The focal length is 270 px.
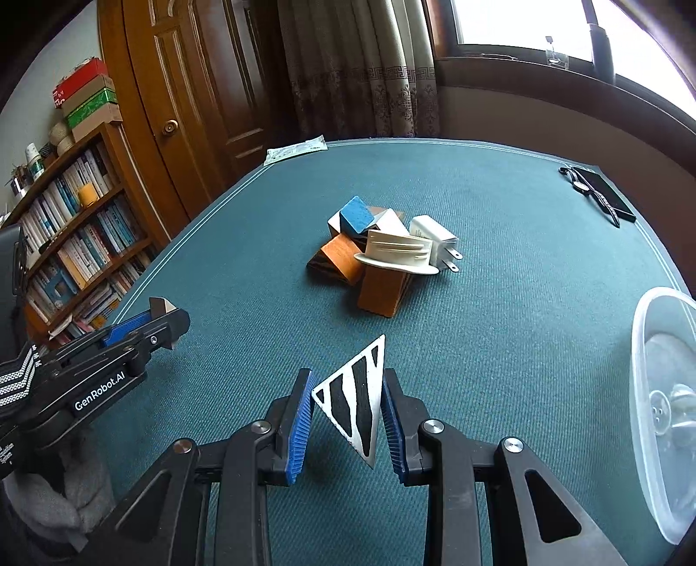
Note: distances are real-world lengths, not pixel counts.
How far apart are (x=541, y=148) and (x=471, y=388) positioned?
784 mm

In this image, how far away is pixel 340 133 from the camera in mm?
904

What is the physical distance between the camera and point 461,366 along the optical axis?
15.8cm

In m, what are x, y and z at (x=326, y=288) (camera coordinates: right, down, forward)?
(-0.019, -0.015, 0.225)

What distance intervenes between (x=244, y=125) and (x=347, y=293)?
1172 millimetres

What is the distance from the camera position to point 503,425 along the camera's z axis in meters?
0.127

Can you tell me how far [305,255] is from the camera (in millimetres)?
261

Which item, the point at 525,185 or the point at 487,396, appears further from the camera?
the point at 525,185

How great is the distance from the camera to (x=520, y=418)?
0.126m

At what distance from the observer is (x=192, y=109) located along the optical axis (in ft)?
2.436

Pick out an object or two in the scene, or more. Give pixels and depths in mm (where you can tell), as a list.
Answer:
- dark case (613,196)
- black-and-white striped triangular block (355,392): 105 mm
- white dish (398,255): 177 mm
- white charger plug (435,242): 198 mm
- clear plastic container (661,392)

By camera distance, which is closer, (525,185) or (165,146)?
(525,185)

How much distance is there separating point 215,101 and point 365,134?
26.57 inches

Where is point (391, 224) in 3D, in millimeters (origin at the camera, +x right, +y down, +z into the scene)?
(37, -73, 227)

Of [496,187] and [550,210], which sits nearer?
[550,210]

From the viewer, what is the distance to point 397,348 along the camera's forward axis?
0.176 meters

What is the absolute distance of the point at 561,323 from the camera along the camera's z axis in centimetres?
15.9

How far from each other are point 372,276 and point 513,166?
1.212 ft
